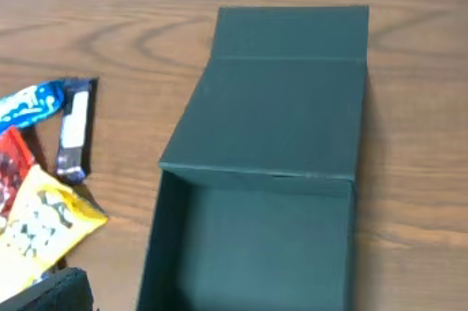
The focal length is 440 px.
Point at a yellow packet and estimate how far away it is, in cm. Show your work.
Pixel: (53, 216)
Endpoints: (15, 199), (75, 244)
Size in pixels = √((75 - 15)² + (244 - 199)²) = 75 px
Actual size ≈ 8.9 cm
Depth = focal length × actual size / size in pixels = 440 × 8.9 / 75 = 52.2 cm
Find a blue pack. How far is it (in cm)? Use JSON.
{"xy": [29, 105], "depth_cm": 56.6}
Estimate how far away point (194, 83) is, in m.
0.57
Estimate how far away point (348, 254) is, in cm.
42.1
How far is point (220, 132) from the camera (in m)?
0.48
